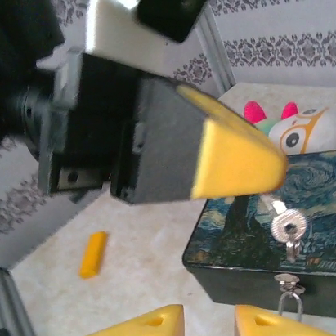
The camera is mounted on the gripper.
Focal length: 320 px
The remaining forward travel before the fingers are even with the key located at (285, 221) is 5cm.
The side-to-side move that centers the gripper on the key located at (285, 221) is 3cm to the right.
